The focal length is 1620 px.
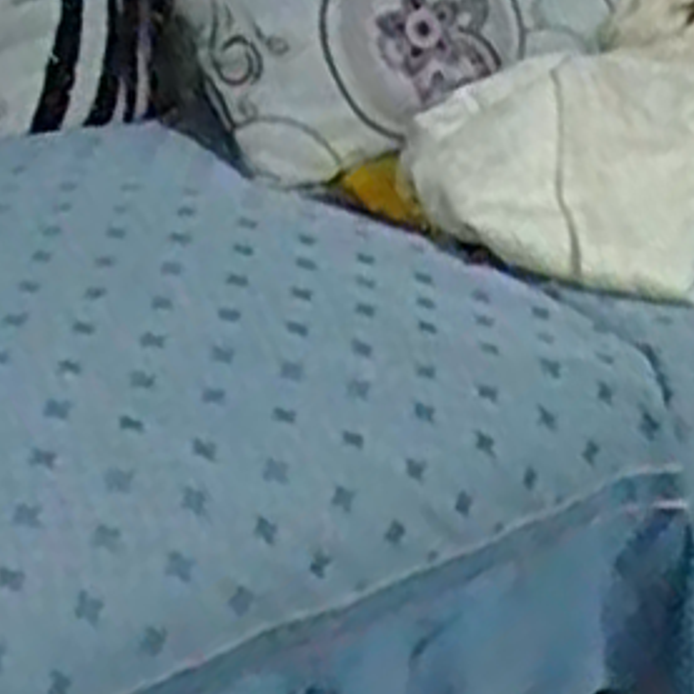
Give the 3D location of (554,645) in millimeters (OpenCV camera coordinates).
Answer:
(151, 217, 1166)

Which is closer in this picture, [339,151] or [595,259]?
[595,259]

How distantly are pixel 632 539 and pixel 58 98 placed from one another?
64.1 cm

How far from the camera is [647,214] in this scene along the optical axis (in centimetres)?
129.7

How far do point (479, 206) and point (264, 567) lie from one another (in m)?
0.415

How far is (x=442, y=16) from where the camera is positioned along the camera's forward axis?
57.16 inches

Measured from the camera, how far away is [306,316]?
3.711ft

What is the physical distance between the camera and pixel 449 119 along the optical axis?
4.431 ft

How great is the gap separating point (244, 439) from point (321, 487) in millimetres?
58

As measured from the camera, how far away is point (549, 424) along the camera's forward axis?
1.129 metres

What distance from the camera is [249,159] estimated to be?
143.0cm

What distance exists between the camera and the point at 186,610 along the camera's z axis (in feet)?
3.148

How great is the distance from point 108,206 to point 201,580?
359 mm

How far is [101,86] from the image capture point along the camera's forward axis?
147.6 cm

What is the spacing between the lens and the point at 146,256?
3.782 feet

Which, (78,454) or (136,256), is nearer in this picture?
(78,454)

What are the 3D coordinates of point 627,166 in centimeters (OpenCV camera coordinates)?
(23.1, -14.8, 132.4)

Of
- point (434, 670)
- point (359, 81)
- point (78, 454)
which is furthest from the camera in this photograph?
point (359, 81)

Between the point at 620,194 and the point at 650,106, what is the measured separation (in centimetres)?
11.9

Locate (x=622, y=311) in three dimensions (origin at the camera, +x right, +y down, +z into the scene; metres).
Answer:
(0.214, -0.027, 1.248)

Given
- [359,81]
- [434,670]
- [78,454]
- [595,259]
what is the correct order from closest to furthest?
1. [78,454]
2. [434,670]
3. [595,259]
4. [359,81]

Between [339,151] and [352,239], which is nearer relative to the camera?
[352,239]

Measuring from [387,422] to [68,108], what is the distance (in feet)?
1.721
